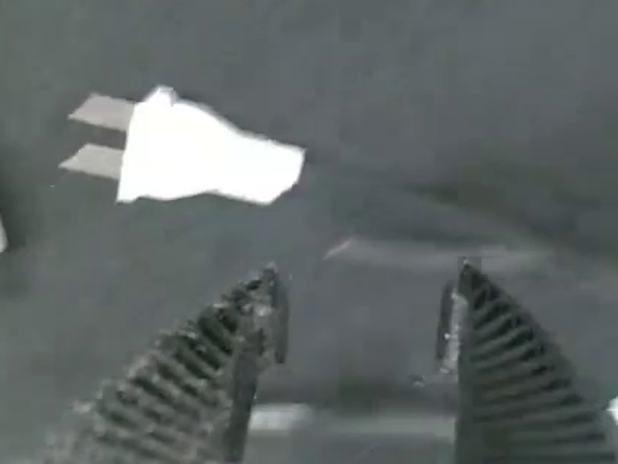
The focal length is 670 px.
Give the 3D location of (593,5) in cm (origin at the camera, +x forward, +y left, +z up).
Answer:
(16.3, -7.1, 5.6)

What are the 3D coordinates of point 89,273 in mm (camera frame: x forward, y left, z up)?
(185, 59, -11)

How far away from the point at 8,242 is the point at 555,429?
0.15 m

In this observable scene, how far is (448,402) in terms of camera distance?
0.631 ft

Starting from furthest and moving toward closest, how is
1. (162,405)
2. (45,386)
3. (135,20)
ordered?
1. (45,386)
2. (135,20)
3. (162,405)

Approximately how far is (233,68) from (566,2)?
0.09 metres

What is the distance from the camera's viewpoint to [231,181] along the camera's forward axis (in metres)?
0.18

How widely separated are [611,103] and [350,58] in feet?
0.22

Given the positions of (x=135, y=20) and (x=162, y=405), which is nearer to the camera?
(x=162, y=405)

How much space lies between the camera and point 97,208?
180 mm

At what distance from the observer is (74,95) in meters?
0.17

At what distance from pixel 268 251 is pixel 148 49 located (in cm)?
6.0

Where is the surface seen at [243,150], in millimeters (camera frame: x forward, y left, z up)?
(175, 17, 21)

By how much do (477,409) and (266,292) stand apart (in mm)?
44

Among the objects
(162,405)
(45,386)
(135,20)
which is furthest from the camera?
(45,386)

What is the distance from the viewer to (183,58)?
17.0 cm

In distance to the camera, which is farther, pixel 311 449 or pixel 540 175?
pixel 311 449

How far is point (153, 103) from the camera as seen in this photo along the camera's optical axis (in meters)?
0.17

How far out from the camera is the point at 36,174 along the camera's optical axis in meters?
0.18

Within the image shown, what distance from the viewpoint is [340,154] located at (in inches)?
6.88

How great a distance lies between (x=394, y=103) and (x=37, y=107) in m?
0.09

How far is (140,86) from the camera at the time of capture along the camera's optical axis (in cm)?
17.2

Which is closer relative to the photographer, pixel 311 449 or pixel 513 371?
pixel 513 371
